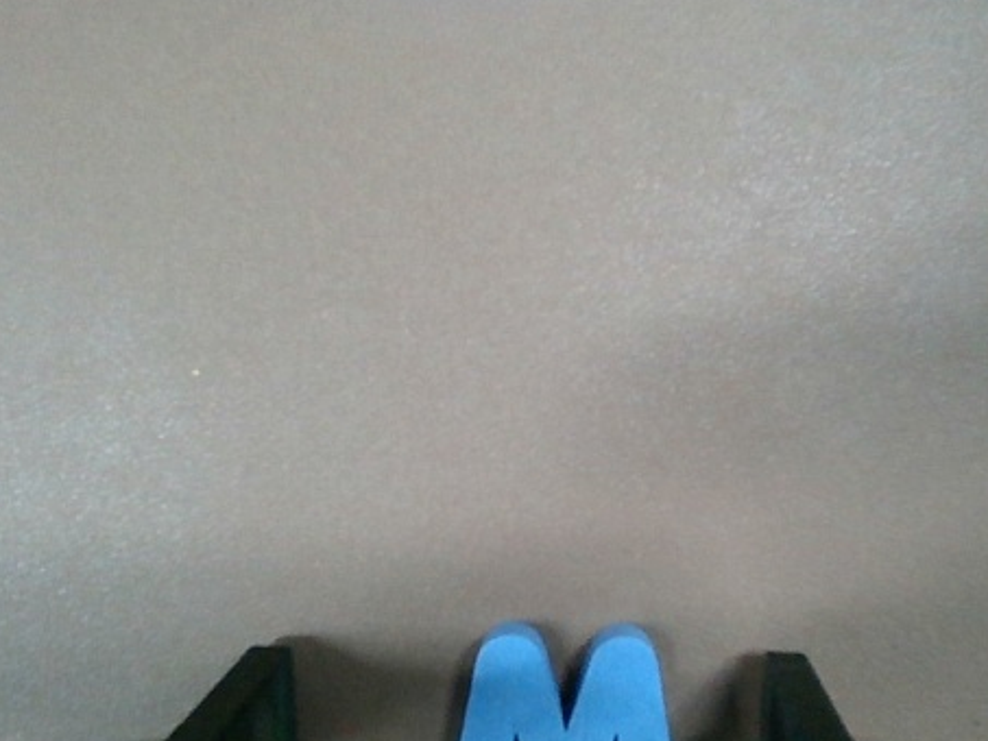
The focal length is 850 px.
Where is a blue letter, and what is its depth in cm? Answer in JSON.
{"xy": [515, 700], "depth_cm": 14.0}
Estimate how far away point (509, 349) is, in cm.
14.9
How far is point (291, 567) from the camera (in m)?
0.147
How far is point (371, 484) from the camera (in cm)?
14.8
